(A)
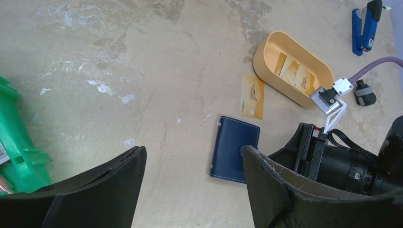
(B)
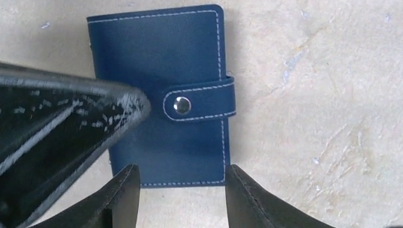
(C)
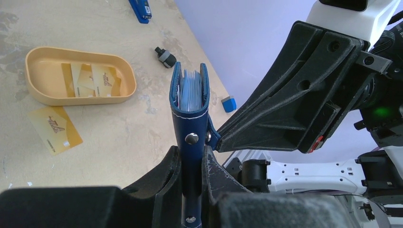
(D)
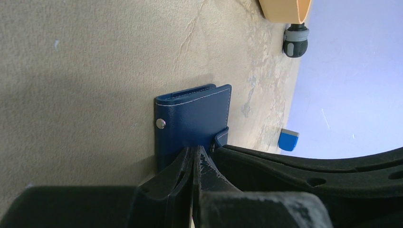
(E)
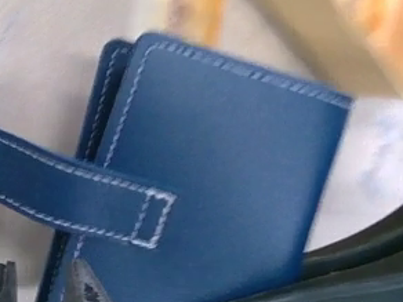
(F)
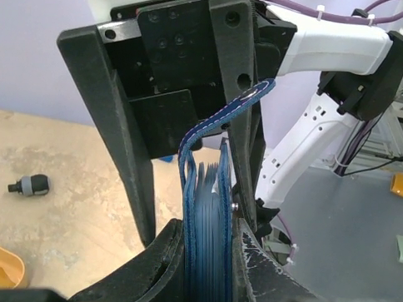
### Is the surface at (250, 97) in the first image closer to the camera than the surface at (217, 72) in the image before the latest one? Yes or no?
no

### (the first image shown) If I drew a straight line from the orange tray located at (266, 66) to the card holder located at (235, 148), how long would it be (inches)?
6.4 in

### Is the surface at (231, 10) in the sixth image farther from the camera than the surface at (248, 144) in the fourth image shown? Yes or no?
no

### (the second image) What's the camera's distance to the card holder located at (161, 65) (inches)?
7.2 in

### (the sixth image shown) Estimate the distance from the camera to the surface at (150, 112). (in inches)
9.0 in

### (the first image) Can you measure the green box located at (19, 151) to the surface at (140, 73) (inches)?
7.3 in

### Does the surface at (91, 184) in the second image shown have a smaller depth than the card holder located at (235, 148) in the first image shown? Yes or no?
yes

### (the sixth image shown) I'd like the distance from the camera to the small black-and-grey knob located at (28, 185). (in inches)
26.5 in

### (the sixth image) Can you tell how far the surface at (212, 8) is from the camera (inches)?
7.3 in

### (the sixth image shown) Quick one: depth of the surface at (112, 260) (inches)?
24.5 in

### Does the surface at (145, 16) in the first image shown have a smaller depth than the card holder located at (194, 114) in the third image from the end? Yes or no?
no

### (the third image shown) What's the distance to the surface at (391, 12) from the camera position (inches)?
5.8 in

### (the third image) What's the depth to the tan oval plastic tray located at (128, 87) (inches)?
18.6 in

